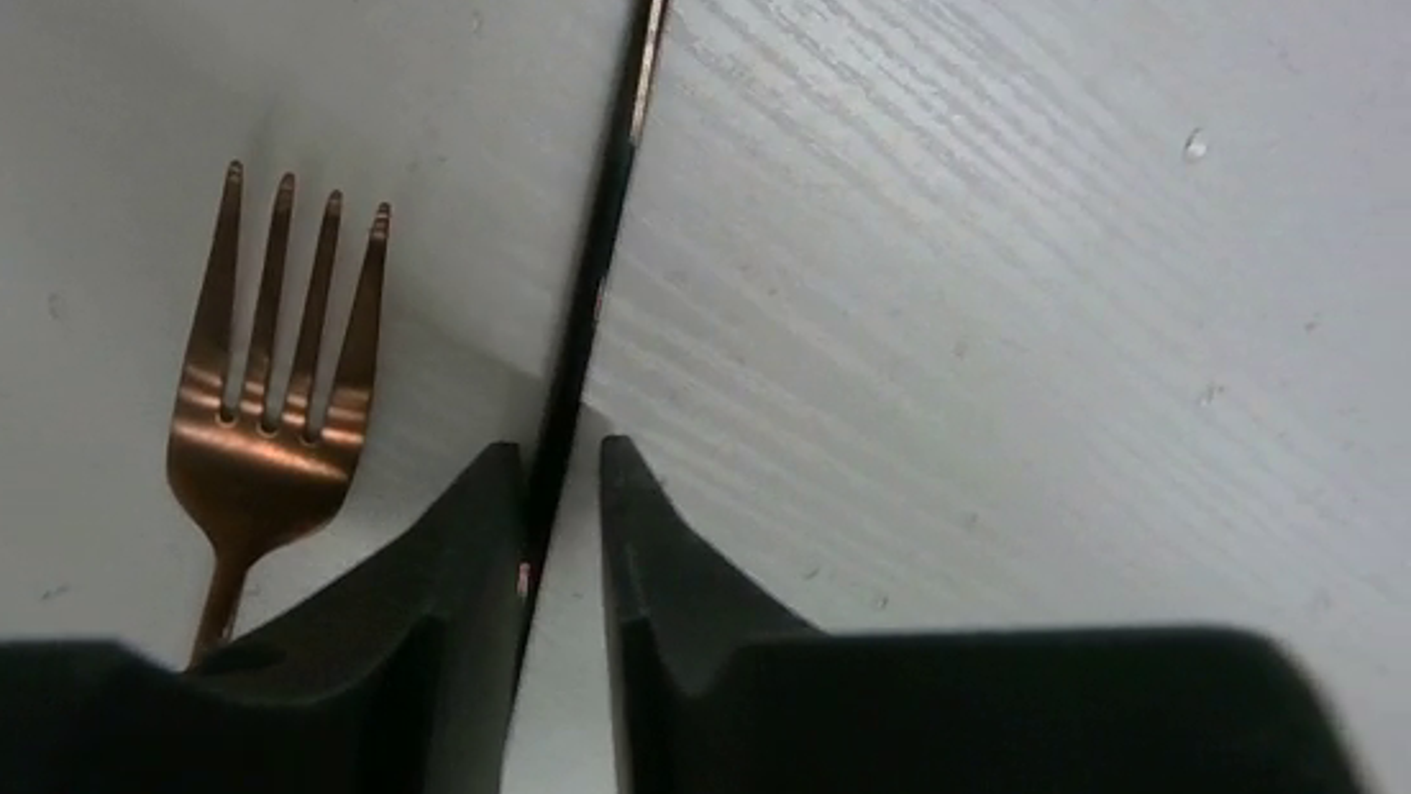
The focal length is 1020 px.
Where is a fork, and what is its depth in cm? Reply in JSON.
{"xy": [259, 472], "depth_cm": 14.7}
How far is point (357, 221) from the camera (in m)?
0.138
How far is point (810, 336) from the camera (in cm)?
15.1
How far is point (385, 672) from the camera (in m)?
0.067
